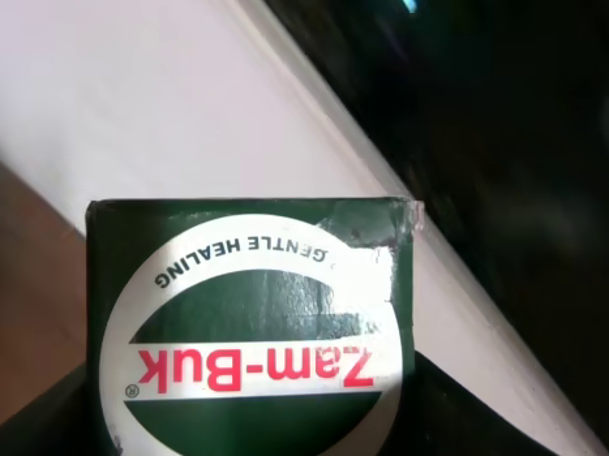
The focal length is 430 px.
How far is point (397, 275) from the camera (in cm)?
7.7
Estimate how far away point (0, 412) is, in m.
0.41
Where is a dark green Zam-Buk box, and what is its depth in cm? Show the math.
Pixel: (249, 317)
Endpoints: (89, 330), (412, 328)
Apparent span = sqrt((412 - 89)^2 + (330 - 328)^2) = 323 px
Real span ≈ 5.7 cm
Distance from the camera = focal length * real span / apparent span = 430 * 5.7 / 323 = 7.6 cm
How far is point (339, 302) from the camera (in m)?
0.08
